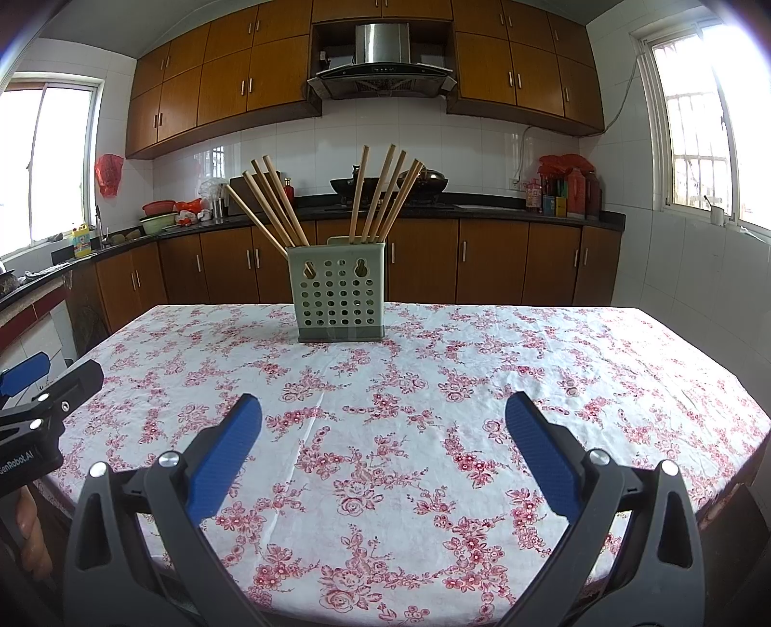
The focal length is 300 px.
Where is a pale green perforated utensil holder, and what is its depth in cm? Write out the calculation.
Pixel: (338, 277)
Edge pixels: (291, 289), (383, 289)
Size in pixels = 383 − 291 = 92 px
Real size ≈ 12.6 cm
Distance = focal length × real size ÷ size in pixels = 300 × 12.6 ÷ 92 = 41.1 cm
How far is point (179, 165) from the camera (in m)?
1.804
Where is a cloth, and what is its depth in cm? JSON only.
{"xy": [384, 495], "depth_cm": 19.4}
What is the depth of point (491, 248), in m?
1.499
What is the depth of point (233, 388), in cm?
31.1
